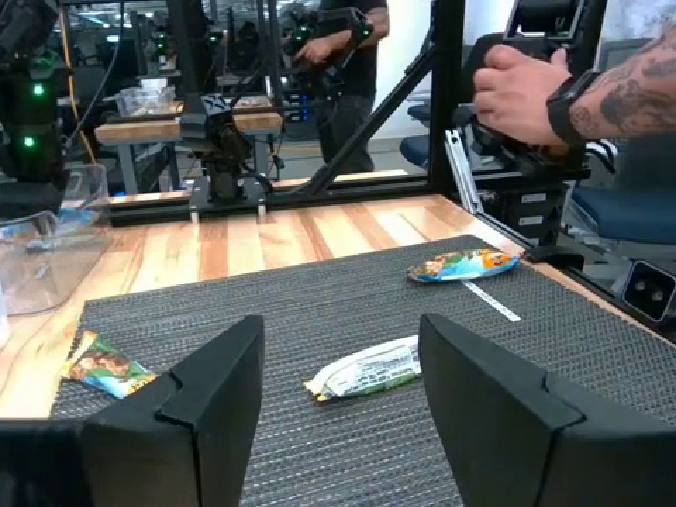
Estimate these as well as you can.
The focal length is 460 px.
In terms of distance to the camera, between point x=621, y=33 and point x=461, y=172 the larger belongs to point x=621, y=33.
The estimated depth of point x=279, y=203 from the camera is 75 cm.
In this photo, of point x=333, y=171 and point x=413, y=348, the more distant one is point x=333, y=171.
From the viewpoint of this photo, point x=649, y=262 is 42 cm away.
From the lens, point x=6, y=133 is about 47 cm away.
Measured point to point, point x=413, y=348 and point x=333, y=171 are 44 cm apart.
